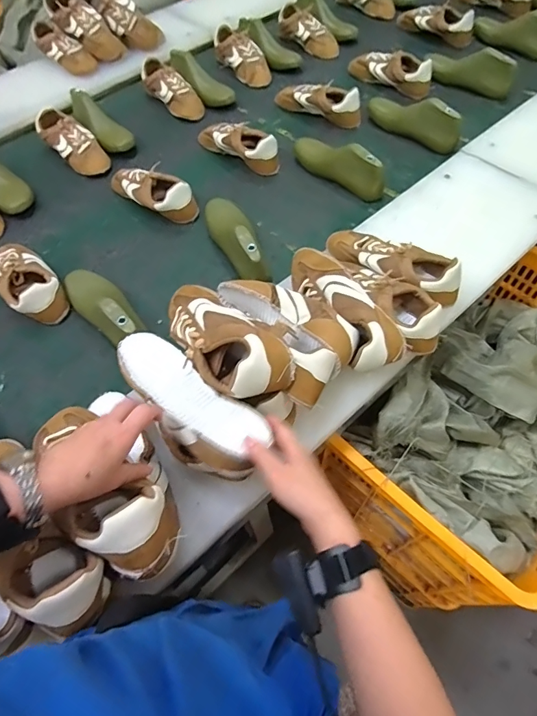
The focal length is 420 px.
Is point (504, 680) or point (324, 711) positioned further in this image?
point (504, 680)

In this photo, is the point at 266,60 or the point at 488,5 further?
the point at 488,5

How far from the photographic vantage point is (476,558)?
56.8 centimetres

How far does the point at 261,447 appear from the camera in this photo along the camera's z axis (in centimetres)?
43.7

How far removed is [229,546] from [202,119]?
1.112 m

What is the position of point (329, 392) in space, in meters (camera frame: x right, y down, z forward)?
(0.084, 0.048, 0.577)

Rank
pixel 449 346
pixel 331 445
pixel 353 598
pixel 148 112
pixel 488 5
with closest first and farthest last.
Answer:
pixel 353 598 → pixel 331 445 → pixel 449 346 → pixel 148 112 → pixel 488 5

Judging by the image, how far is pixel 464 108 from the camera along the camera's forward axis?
1.092 m

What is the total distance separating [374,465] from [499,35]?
126.4cm

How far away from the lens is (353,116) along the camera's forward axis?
1.001 meters

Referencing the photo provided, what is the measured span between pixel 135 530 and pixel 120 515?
0.022 meters

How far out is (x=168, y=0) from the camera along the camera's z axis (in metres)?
1.421

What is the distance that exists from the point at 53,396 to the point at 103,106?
2.824 ft

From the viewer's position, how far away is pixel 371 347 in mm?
561

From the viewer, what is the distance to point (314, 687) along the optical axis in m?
0.382

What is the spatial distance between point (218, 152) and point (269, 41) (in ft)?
1.443

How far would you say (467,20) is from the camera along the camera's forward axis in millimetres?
1149

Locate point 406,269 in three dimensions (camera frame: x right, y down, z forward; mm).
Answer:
(211, -135, 639)

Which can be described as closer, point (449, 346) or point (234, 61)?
point (449, 346)

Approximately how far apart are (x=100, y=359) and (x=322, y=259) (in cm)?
41.1

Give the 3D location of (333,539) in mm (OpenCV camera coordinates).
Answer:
(57, 160, 370)

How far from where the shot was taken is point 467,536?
605mm

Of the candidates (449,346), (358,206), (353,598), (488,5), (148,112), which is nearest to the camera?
(353,598)
